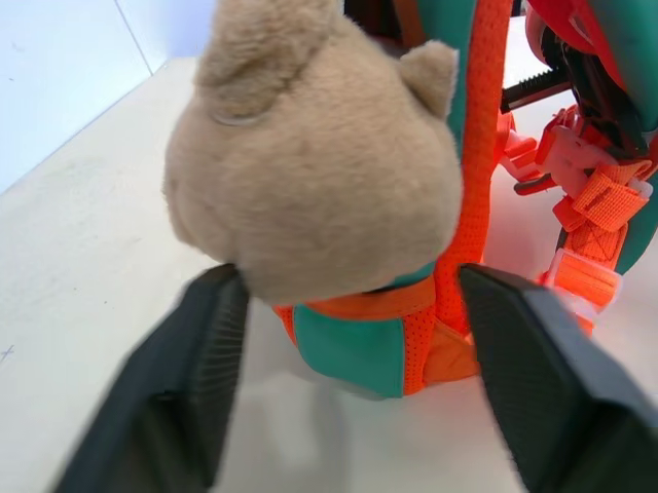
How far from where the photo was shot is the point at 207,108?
9.2 cm

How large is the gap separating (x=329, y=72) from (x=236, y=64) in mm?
20

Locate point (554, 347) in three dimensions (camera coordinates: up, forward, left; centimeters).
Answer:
(-1.6, 6.5, -3.6)

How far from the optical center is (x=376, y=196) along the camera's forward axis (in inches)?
3.36

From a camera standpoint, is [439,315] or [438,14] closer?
[438,14]

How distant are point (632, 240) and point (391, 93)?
15.2cm

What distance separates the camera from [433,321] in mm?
158

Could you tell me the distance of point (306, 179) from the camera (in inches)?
3.31

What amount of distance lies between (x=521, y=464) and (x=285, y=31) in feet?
0.314

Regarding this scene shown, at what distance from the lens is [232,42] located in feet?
0.268

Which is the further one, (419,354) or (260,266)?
(419,354)

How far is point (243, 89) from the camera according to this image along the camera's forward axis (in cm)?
8.8

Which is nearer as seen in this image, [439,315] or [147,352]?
[147,352]

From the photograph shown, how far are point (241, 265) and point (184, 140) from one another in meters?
0.033

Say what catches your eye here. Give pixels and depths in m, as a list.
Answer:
- plush toy [314, 154]: 0.084 m

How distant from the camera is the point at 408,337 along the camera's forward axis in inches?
6.27

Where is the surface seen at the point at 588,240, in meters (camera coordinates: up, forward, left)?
(0.003, 0.180, -0.116)

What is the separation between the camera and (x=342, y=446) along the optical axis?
0.201 m
